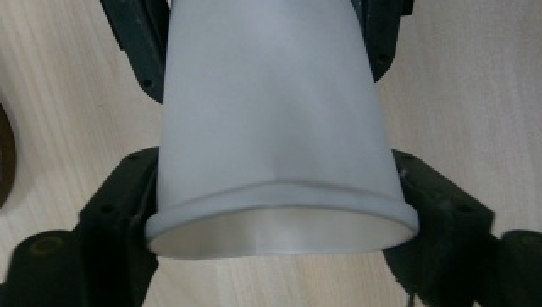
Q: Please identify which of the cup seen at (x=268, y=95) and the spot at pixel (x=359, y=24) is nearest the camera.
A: Comparing how far the cup seen at (x=268, y=95) and the spot at pixel (x=359, y=24) are from the camera, the nearer is the cup seen at (x=268, y=95).
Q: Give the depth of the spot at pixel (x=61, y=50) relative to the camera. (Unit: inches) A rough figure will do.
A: The spot at pixel (x=61, y=50) appears at a camera distance of 8 inches.
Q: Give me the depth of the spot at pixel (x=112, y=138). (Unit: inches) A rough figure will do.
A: The range from the camera to the spot at pixel (x=112, y=138) is 8 inches.
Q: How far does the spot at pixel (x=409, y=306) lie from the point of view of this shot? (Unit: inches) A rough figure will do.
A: The picture puts the spot at pixel (x=409, y=306) at a depth of 8 inches.
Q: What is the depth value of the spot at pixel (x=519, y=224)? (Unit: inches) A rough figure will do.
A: The camera sees the spot at pixel (x=519, y=224) at a depth of 7 inches.
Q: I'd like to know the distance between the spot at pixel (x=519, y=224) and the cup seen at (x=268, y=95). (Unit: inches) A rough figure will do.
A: The cup seen at (x=268, y=95) lies at a distance from the spot at pixel (x=519, y=224) of about 7 inches.
